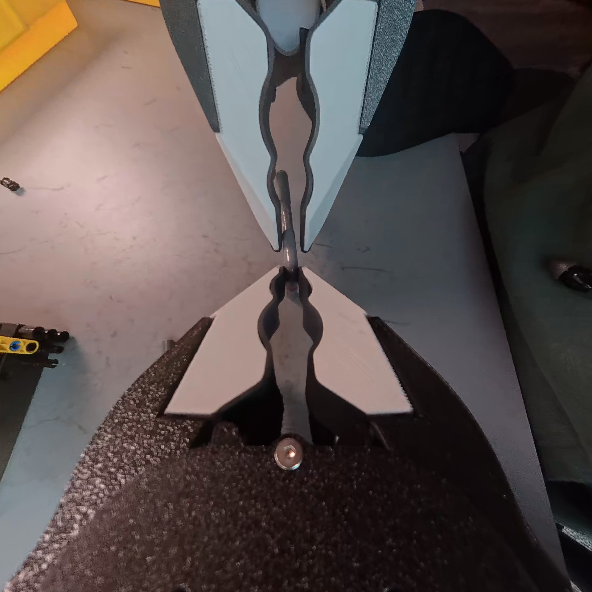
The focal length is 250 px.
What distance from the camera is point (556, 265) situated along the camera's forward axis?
0.439 feet

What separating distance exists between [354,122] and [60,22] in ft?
1.091

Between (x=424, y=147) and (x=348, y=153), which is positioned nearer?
(x=348, y=153)

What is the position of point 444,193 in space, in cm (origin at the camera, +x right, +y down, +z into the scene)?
(11.7, -8.1, 19.6)

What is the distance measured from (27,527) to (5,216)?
8.09 inches

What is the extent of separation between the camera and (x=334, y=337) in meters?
0.088

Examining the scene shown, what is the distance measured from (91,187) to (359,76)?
0.210m

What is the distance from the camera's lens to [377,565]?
0.039 meters

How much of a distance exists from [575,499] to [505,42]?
2.064 m

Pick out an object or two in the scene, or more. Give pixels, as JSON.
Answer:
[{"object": "thin dark pin", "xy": [286, 224]}]

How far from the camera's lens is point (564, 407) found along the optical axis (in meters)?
0.126

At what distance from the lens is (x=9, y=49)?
21.1 centimetres

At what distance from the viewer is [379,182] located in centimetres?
19.9

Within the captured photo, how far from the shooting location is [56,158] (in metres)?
0.204

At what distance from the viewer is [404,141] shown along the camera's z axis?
0.200m

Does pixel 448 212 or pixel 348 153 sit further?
pixel 448 212

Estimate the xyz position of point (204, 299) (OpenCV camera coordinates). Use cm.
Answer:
(-6.3, 0.2, 17.0)

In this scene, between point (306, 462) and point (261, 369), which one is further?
point (261, 369)
